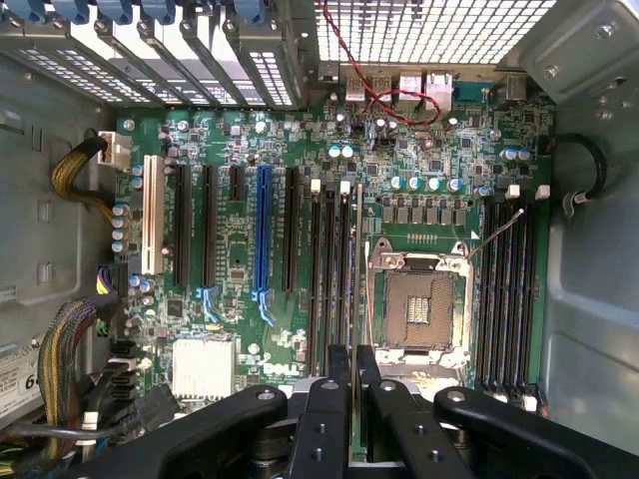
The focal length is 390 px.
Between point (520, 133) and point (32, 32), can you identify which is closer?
point (32, 32)

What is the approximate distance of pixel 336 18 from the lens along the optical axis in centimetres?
19.8

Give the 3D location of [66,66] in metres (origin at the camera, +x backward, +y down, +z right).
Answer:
(-0.218, -0.100, -0.141)

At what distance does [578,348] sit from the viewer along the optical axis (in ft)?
0.80

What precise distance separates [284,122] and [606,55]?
7.60 inches

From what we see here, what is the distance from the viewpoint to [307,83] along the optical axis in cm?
27.2

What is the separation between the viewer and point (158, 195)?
0.28 m

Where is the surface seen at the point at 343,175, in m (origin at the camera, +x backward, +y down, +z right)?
(-0.289, -0.051, 0.019)

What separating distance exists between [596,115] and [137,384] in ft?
1.20

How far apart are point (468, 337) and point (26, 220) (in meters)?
0.30

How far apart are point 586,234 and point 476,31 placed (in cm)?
14.2

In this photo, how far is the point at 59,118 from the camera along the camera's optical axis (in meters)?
0.25

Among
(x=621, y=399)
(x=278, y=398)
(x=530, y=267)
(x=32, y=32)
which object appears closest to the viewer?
(x=278, y=398)

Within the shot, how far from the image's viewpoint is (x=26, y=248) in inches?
8.85

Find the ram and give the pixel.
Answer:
(356, 259)

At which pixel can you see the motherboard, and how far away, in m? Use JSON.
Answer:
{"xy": [240, 249], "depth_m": 0.294}

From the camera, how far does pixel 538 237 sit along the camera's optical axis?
28.2cm

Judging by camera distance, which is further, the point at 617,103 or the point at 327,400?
the point at 617,103

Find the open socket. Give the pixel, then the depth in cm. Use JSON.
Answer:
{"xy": [419, 299], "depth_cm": 28.7}

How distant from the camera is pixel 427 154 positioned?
0.934 ft
